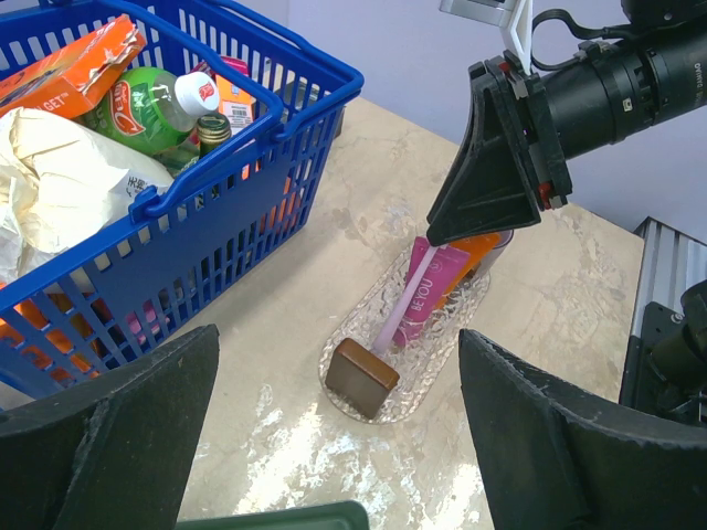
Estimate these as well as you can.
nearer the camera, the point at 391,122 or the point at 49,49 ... The point at 49,49.
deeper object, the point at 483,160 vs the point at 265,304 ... The point at 265,304.
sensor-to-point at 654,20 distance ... 0.23 metres.
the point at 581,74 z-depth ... 0.25 metres.
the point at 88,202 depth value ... 0.26 metres.
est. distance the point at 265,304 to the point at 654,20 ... 0.40 metres.
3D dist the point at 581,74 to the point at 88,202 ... 0.31 metres.
